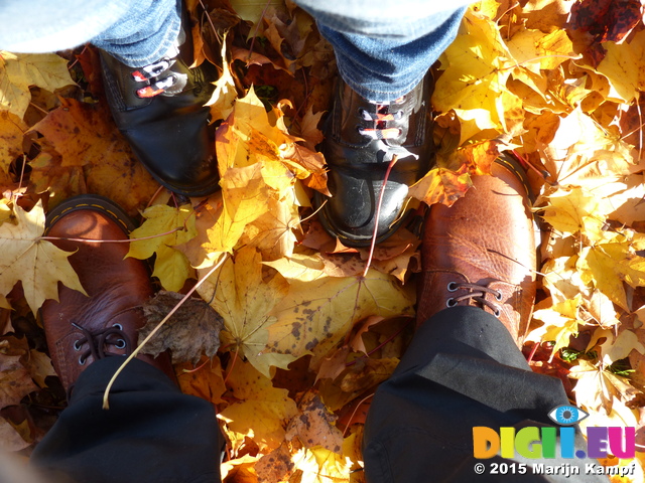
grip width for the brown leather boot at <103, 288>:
11.2 centimeters
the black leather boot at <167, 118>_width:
10.0 centimeters
